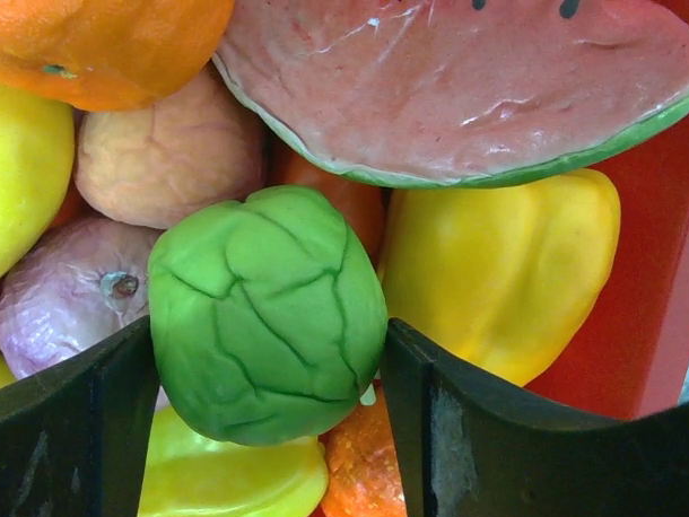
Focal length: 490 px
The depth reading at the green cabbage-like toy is 11.2 centimetres.
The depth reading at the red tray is 14.9 centimetres.
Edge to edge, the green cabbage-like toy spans 5.8 centimetres.
